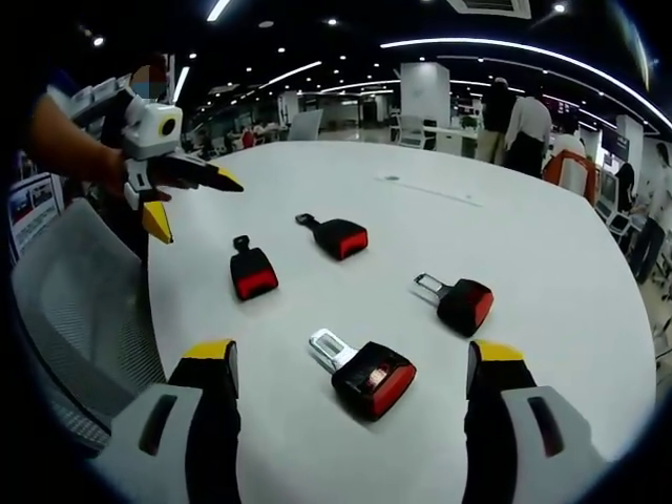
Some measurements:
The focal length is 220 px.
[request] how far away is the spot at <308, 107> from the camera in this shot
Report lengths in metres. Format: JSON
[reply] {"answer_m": 5.70}
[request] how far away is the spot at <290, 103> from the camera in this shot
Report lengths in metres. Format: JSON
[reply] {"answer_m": 5.55}
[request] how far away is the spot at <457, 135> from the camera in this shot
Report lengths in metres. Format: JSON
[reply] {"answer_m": 2.39}
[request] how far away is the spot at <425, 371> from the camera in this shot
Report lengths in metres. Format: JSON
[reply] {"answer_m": 0.16}
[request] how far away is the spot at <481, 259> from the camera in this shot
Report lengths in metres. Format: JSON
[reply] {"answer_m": 0.28}
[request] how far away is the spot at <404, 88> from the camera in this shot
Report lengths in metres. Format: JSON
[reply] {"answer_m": 4.11}
